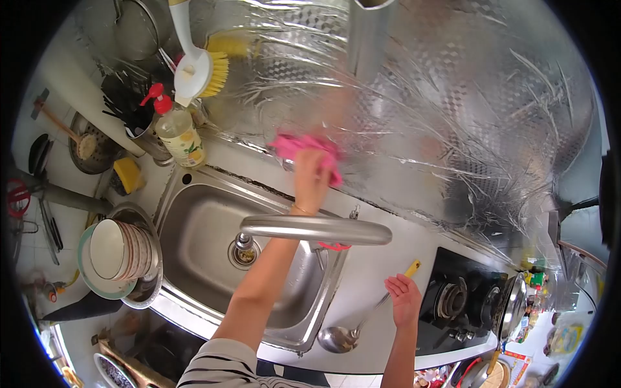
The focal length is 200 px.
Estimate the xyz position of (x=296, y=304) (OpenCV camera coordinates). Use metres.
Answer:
(-0.045, 0.311, 0.541)

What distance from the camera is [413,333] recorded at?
347 millimetres

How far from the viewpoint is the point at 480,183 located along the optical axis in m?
0.257

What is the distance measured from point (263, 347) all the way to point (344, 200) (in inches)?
18.24

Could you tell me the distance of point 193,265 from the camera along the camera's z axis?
1.777 ft

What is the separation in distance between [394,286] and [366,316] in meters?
0.132

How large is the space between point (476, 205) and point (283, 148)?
1.443 ft

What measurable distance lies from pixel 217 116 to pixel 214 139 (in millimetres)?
90

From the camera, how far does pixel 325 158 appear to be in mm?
366

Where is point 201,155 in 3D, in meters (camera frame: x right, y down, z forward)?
(-0.273, -0.112, 0.432)

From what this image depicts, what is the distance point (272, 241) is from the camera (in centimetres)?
37.6

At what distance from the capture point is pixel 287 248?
376mm

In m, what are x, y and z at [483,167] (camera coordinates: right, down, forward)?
(0.268, -0.052, 0.219)

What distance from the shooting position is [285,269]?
371mm

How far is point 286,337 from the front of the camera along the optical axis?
442mm

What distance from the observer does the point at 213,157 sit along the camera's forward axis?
1.621 feet
